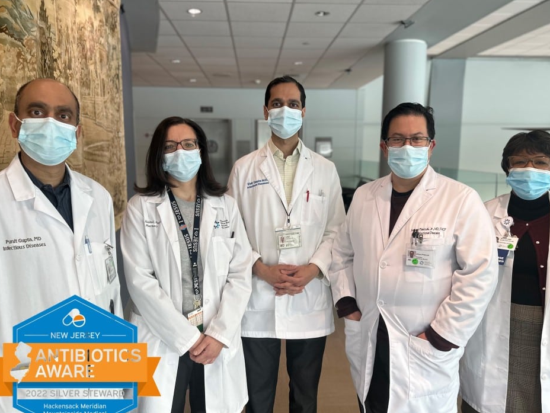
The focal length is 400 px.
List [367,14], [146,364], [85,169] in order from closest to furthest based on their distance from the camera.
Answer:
[146,364]
[85,169]
[367,14]

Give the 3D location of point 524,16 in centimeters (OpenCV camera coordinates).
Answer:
(325, -248, 520)

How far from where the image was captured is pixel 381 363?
5.69 ft

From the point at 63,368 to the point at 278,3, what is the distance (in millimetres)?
4421

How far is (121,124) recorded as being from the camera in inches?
157

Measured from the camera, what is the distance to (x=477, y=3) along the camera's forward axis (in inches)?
179

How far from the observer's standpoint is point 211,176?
6.10 feet

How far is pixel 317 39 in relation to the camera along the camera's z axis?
5.88 meters

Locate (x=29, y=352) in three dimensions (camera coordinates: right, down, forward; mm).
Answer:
(-577, 345, 933)

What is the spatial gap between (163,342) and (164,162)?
76 cm

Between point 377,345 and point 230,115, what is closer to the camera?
point 377,345

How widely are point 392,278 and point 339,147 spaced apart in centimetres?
867

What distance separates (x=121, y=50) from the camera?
473cm

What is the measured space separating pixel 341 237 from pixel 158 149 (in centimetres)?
96

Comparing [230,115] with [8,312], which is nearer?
[8,312]

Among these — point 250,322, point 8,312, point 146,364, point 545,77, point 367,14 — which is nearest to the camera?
point 146,364

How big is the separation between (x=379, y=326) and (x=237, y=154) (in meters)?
9.00

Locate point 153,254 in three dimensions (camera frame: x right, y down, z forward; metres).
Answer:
(-0.51, 0.20, 1.67)

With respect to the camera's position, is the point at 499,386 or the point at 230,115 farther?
the point at 230,115

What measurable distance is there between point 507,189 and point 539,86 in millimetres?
5093

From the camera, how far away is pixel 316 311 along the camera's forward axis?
6.56 feet

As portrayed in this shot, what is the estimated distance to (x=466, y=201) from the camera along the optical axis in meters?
1.60

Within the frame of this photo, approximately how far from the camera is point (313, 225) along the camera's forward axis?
200cm
